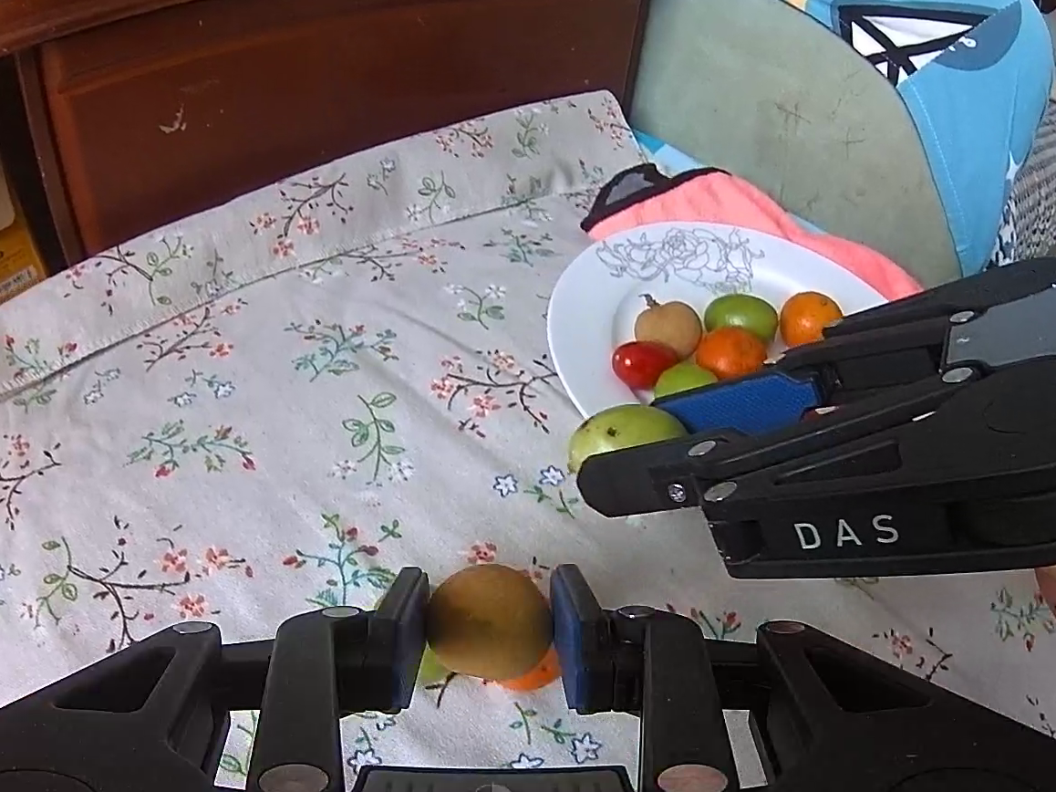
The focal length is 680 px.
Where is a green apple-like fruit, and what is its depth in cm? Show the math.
Location: (633, 424)
Endpoints: (568, 449), (670, 414)
Size in the image = √((670 − 568)² + (449 − 414)²) = 108 px
Real size ≈ 3.2 cm
Depth = focal length × real size ÷ size in the image = 680 × 3.2 ÷ 108 = 20.1 cm
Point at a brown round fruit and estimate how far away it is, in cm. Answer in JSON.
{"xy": [486, 622], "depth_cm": 13.8}
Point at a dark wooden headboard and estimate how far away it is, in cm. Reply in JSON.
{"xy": [187, 74], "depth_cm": 29.0}
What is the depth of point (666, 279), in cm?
33.8
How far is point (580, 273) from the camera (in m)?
0.323
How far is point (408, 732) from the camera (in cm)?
18.5
